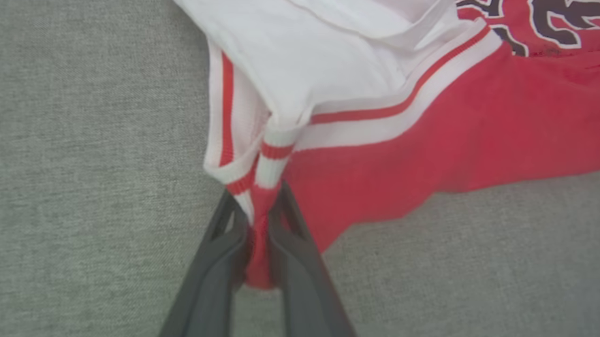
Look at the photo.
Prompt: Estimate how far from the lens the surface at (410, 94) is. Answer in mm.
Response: Roughly 155 millimetres from the viewpoint.

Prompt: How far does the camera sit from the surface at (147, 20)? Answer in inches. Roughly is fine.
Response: The depth is 6 inches.

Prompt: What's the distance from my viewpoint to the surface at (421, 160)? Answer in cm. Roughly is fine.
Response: That's 16 centimetres.

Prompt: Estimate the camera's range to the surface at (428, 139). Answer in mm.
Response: I'd estimate 158 millimetres.

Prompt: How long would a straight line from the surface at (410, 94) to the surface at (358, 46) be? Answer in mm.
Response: Roughly 32 millimetres in a straight line.

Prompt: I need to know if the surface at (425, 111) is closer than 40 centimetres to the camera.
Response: yes

